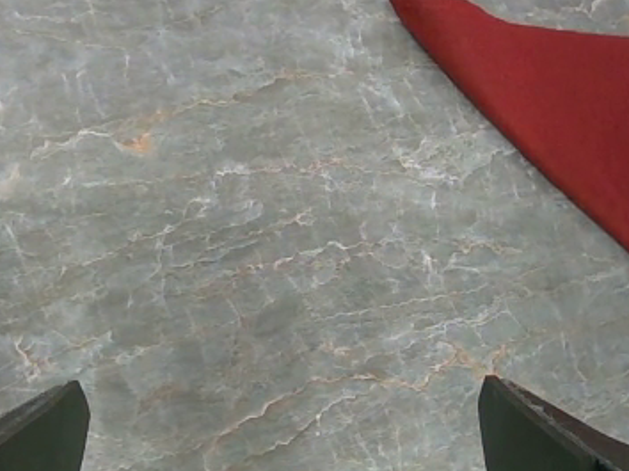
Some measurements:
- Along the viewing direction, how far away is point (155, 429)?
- about 372 millimetres
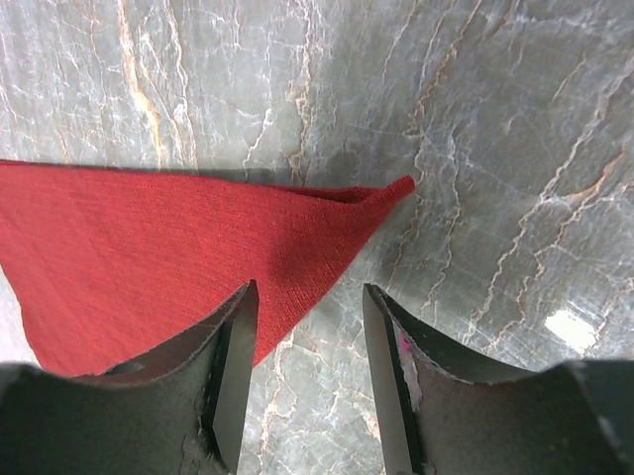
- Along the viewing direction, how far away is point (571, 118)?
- about 103 millimetres
